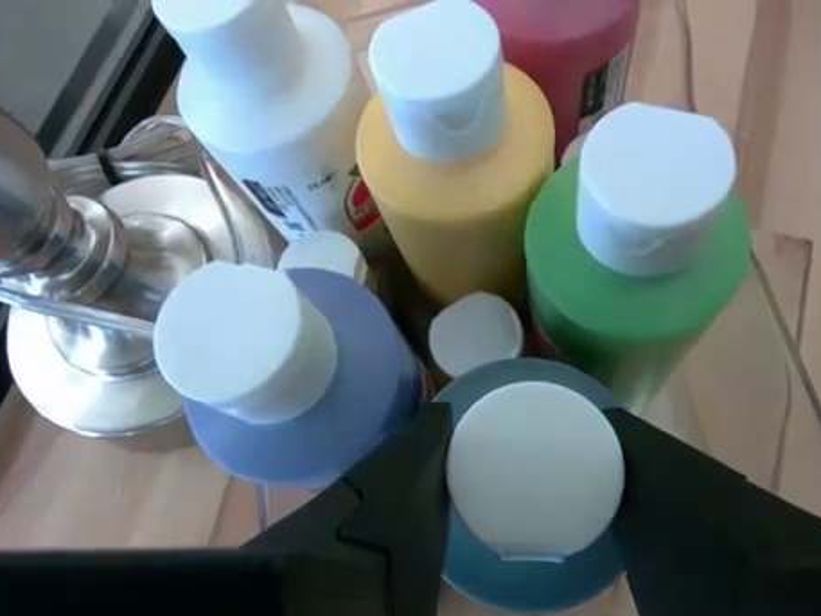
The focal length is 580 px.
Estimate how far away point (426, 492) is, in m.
0.077
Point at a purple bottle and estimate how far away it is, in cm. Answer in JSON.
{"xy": [286, 360], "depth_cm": 10.0}
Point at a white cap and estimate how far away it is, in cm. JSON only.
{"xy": [658, 155], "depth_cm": 10.6}
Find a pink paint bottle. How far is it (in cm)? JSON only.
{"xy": [566, 36], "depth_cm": 15.3}
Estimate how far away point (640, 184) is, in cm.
10.4
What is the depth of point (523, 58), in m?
0.158
